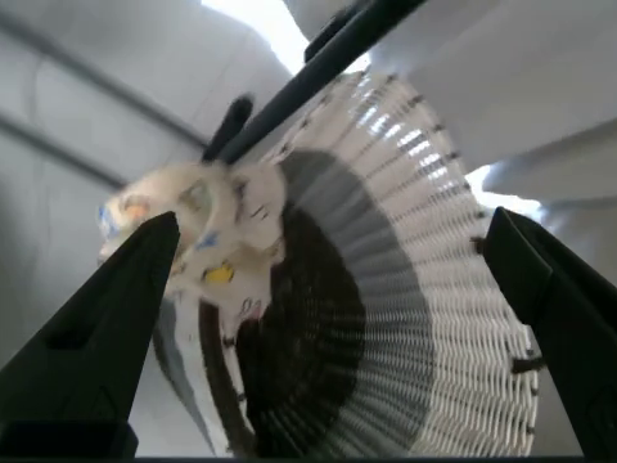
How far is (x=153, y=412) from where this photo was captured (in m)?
0.654

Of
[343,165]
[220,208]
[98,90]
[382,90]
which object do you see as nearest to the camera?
[220,208]

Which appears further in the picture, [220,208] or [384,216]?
[384,216]

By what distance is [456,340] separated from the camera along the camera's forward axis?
0.491 meters

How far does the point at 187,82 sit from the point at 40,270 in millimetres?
392

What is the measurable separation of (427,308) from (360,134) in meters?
0.235

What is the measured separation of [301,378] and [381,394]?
199 mm

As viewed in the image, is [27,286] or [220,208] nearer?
[220,208]

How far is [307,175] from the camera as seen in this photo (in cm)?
57.0

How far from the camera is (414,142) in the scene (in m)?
0.452

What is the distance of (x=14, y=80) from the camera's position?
0.609 meters

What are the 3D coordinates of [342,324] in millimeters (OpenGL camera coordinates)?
(56, -156, -696)

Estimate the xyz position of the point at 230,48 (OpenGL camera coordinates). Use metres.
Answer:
(-0.145, 0.342, -0.768)

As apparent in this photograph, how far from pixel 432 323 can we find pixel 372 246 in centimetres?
13.3

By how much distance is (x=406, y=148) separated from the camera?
0.462 metres

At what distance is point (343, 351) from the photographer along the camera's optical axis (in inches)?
27.08

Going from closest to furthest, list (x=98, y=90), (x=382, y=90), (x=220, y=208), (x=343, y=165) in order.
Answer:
(x=220, y=208) < (x=382, y=90) < (x=343, y=165) < (x=98, y=90)

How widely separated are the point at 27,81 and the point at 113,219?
0.538m

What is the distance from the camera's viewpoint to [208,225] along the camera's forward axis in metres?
0.206

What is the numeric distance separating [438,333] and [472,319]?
0.065 m

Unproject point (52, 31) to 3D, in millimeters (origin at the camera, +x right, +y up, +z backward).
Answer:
(-403, 315, -637)

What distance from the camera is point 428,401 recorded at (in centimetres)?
51.7

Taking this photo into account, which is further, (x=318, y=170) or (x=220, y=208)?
(x=318, y=170)
